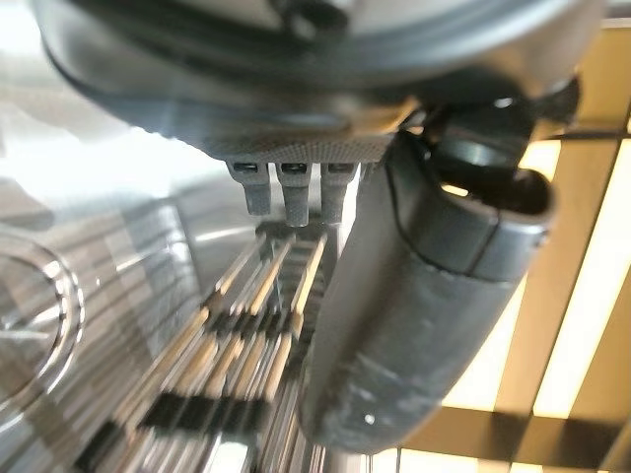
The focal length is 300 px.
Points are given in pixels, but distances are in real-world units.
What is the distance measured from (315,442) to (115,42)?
0.10 meters

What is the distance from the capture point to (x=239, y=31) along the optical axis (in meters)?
0.04

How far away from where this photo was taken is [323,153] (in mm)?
82

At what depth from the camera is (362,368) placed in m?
0.06

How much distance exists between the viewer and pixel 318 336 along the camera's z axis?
0.07 metres

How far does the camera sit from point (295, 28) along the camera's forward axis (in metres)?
0.04

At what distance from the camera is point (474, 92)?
0.05m

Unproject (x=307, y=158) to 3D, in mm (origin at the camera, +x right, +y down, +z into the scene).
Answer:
(-6, -26, 85)

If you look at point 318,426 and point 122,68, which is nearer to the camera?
point 122,68

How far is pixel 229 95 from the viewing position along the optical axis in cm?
5.1

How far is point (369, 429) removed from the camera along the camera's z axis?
0.07 metres

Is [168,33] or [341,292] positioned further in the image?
[341,292]

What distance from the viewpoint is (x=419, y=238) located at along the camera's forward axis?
1.90 inches

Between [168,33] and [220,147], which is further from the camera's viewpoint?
[220,147]

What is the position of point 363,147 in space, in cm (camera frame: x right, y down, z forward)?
(0.9, -2.7, 7.8)

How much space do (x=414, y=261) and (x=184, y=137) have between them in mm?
54

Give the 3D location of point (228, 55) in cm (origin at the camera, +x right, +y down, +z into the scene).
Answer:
(-1.5, -3.0, 4.5)

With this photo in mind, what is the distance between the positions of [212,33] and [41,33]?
0.097ft

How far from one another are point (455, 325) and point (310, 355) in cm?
4.2
